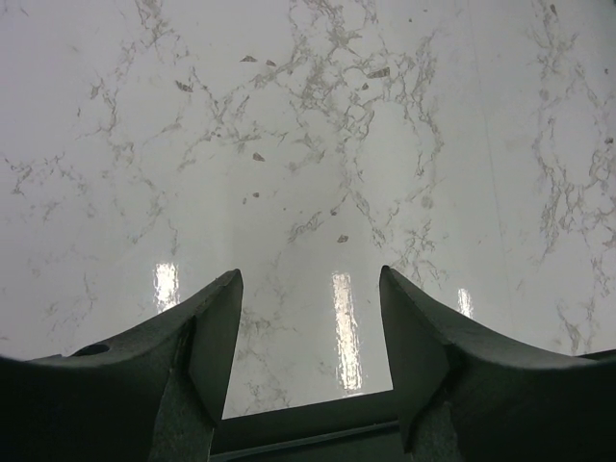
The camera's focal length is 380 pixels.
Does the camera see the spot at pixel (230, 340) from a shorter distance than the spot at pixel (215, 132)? yep
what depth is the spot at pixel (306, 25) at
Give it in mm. about 356 millimetres
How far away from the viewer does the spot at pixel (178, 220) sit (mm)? about 313 millimetres
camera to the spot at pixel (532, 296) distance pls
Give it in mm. about 381 millimetres
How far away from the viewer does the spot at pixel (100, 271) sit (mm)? about 296 millimetres
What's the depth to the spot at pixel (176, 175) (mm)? about 316 millimetres
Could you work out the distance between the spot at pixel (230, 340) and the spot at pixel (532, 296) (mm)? about 358 millimetres
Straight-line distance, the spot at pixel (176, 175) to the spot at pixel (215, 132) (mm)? about 50 millimetres
